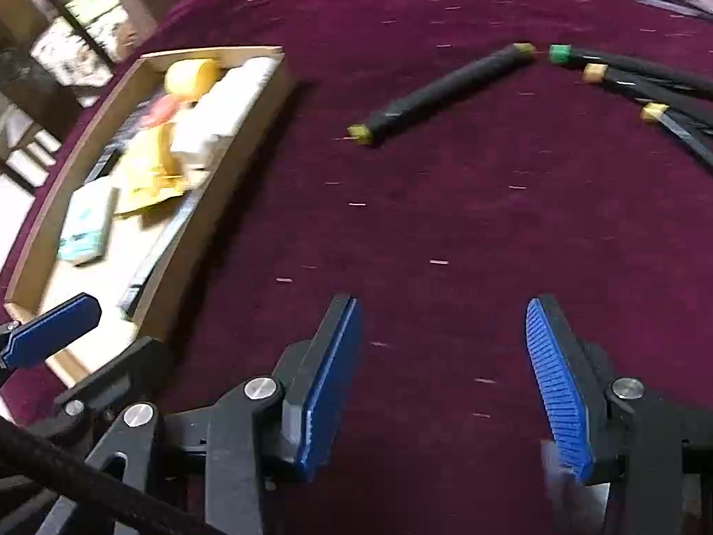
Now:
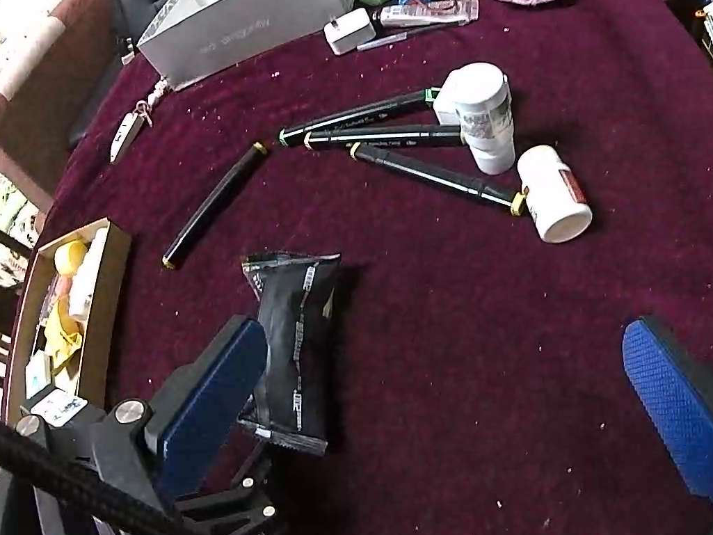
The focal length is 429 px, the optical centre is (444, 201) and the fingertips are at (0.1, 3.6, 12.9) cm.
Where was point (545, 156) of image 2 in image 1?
out of view
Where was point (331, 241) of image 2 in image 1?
[606, 199]
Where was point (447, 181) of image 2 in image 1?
out of view
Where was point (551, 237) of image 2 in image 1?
out of view
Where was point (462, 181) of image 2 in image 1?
out of view
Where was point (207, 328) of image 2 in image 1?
[408, 241]
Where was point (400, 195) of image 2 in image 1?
[691, 183]
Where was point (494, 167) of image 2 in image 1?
out of view
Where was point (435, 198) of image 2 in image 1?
out of view
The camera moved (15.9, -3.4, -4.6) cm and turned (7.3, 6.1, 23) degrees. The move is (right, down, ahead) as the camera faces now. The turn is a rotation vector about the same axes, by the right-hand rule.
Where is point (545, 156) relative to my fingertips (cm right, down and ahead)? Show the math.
In image 1: out of view, so can't triangulate
Depth by eye ≈ 26.4 cm
Right of the camera ≈ 6.3 cm
Down from the camera ≈ -2.9 cm
From the fingertips = (right, down, depth) - fingertips = (6.3, -2.9, 26.4) - (0.1, 3.6, 12.9) = (6.2, -6.5, 13.5) cm
If I closed now, would that point be between the fingertips? no
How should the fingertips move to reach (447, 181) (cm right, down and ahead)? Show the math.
In image 1: out of view, so can't triangulate
Depth by eye ≈ 29.5 cm
Right of the camera = (x - centre x) * depth / focal length = (447 - 444) * 29.5 / 429 = 0.2 cm
Down from the camera = (y - centre y) * depth / focal length = (181 - 201) * 29.5 / 429 = -1.4 cm
From the fingertips = (right, down, depth) - fingertips = (0.2, -1.4, 29.5) - (0.1, 3.6, 12.9) = (0.1, -5.0, 16.6) cm
If I closed now, would that point be between the fingertips? no
